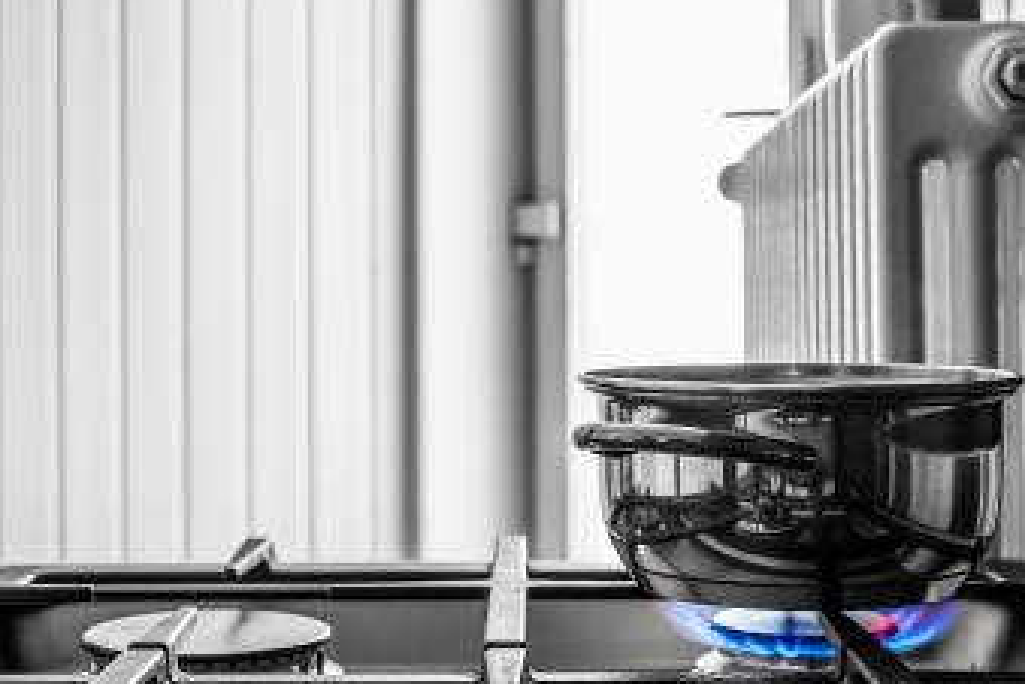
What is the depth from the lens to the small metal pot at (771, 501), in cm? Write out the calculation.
Opposite edges: (573, 445), (1004, 445)
Actual size across the view ≈ 14.5 cm
Size in the image = 1004 - 573 = 431 px
Focal length ≈ 1840 px
Depth = focal length · actual size / size in the image = 1840 · 14.5 / 431 = 61.9 cm
